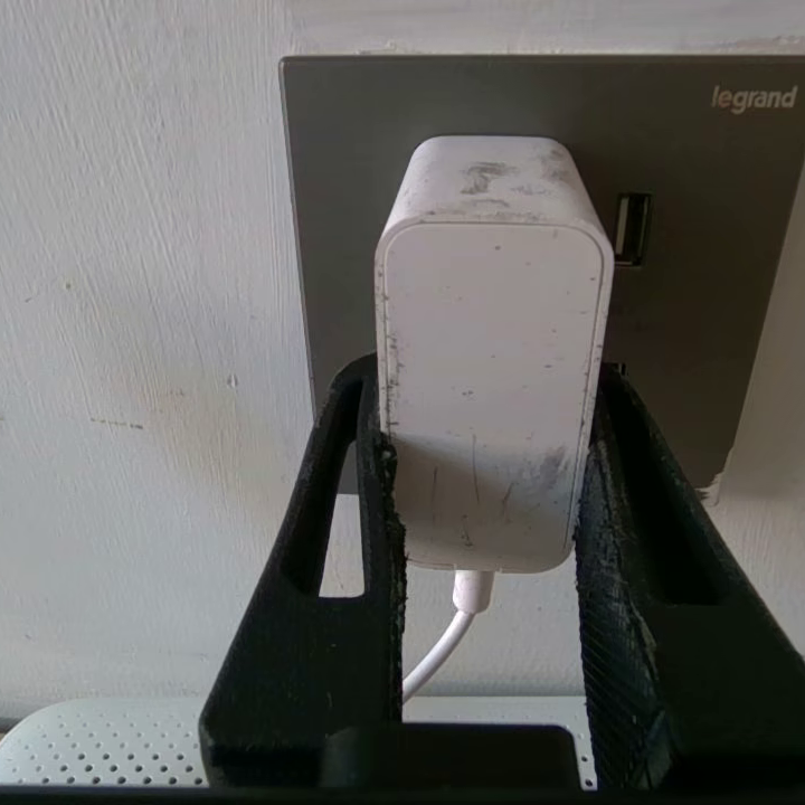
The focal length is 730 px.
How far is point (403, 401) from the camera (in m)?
0.106
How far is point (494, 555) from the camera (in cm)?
11.8
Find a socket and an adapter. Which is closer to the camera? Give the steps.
Socket: pixel (706, 278), depth ≈ 13.8 cm
Adapter: pixel (492, 358), depth ≈ 10.1 cm
Comparison: 10.1 < 13.8
Answer: adapter
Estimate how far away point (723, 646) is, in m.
0.073
